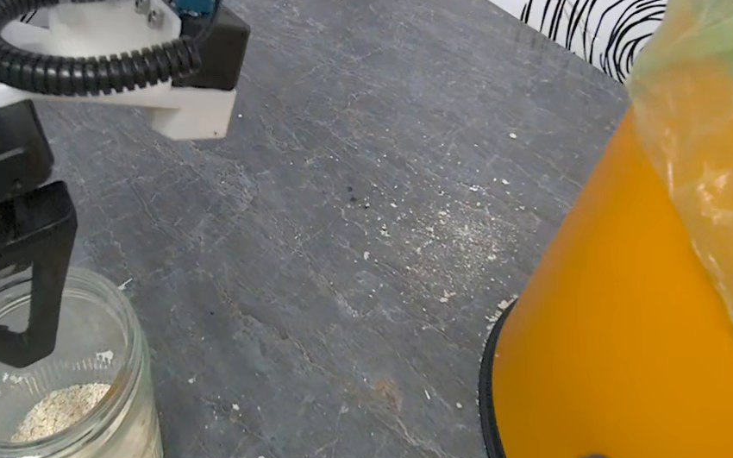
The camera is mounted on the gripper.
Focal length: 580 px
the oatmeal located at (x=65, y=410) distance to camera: 8.7 in
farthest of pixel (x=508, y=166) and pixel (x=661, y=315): pixel (x=508, y=166)
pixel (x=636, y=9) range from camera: 25.5 in
